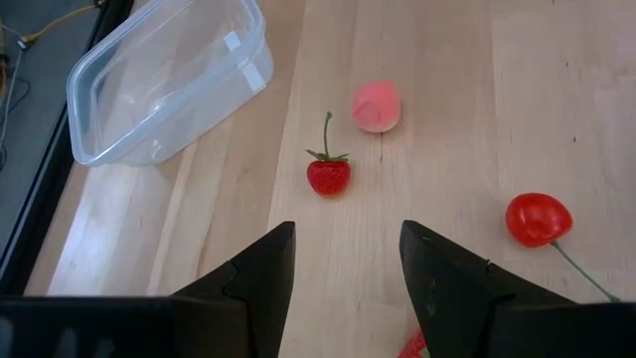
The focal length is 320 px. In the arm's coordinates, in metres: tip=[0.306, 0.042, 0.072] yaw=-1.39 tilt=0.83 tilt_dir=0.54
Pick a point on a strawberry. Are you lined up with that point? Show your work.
Strawberry: pixel (328, 176)
Going straight down, the gripper lands at: (391, 271)
Offset right in the picture ≈ -0.031 m
Offset up in the picture ≈ 0.055 m
Picture right, in the arm's axes = (cos(yaw), sin(yaw)) = (cos(-1.39), sin(-1.39)) = (0.180, -0.984)
Picture up, in the arm's axes = (-sin(yaw), cos(yaw)) = (0.984, 0.180)
Move = offset right × picture right + offset up × picture up = -0.031 × (0.180, -0.984) + 0.055 × (0.984, 0.180) = (0.049, 0.040) m
New position = tip + move = (0.306, 0.042) + (0.049, 0.040) = (0.355, 0.082) m
Length of the move = √(0.049² + 0.040²) = 0.063 m
Lined up (within 0.02 m)? 0.063 ≥ 0.02, so no
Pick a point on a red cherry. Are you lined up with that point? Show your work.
Red cherry: pixel (537, 219)
Going straight down, the gripper lands at: (391, 271)
Offset right in the picture ≈ 0.070 m
Offset up in the picture ≈ 0.017 m
Picture right, in the arm's axes = (cos(yaw), sin(yaw)) = (cos(-1.39), sin(-1.39)) = (0.180, -0.984)
Picture up, in the arm's axes = (-sin(yaw), cos(yaw)) = (0.984, 0.180)
Move = offset right × picture right + offset up × picture up = 0.070 × (0.180, -0.984) + 0.017 × (0.984, 0.180) = (0.029, -0.066) m
New position = tip + move = (0.306, 0.042) + (0.029, -0.066) = (0.335, -0.024) m
Length of the move = √(0.029² + (-0.066)²) = 0.072 m
Lined up (within 0.02 m)? 0.072 ≥ 0.02, so no
